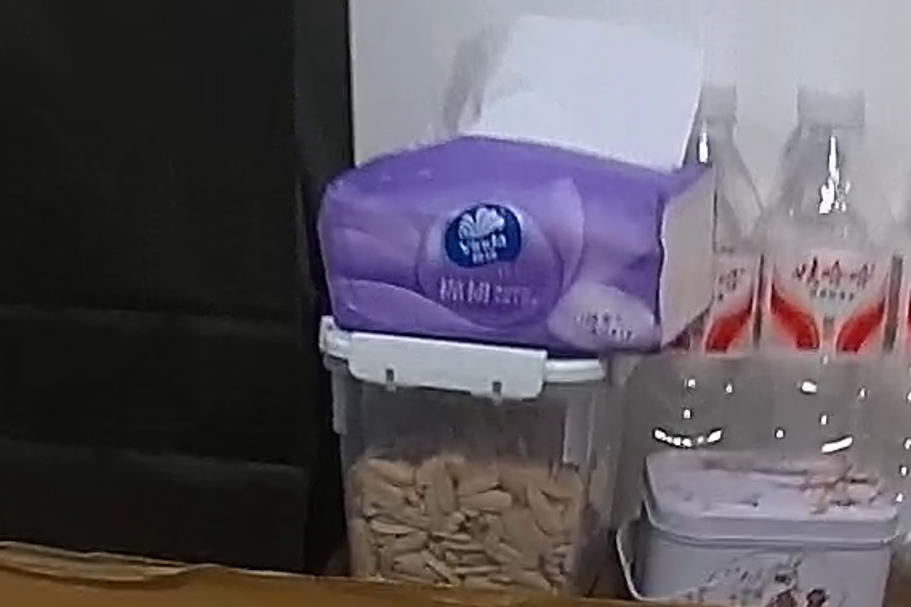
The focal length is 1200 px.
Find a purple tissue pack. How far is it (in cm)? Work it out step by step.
Pixel: (516, 244)
Opposite edges: (506, 344), (529, 142)
Size in the image = √((529 - 506)² + (344 - 142)²) = 203 px
Physical size ≈ 7.9 cm
Distance from the camera = focal length × physical size / size in the image = 1200 × 7.9 / 203 = 46.7 cm
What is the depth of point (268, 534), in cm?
51.9
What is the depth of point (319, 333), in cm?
50.0
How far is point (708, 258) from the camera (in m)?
0.479
